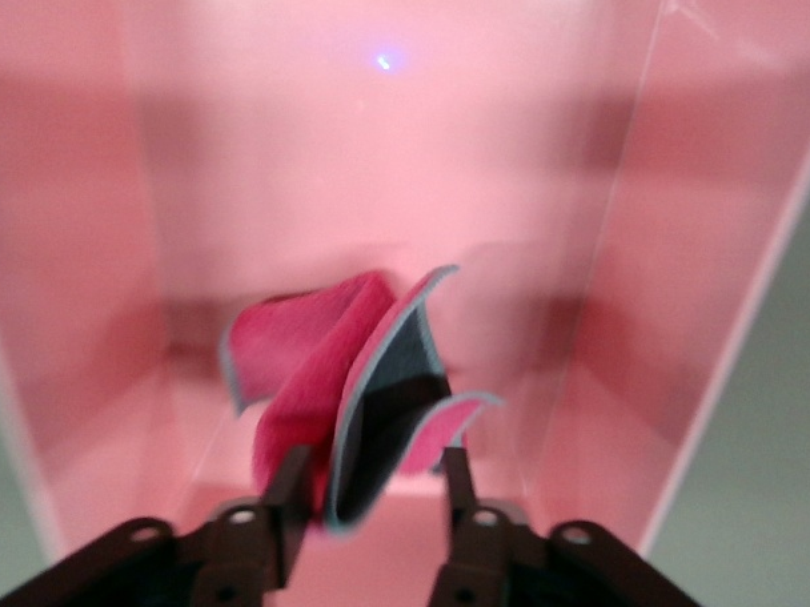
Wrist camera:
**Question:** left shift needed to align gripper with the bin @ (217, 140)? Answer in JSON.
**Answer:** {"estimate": true}

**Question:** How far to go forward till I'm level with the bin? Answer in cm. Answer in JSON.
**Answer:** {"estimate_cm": 7.9}

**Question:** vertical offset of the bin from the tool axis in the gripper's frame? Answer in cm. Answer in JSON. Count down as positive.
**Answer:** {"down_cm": -11.8}

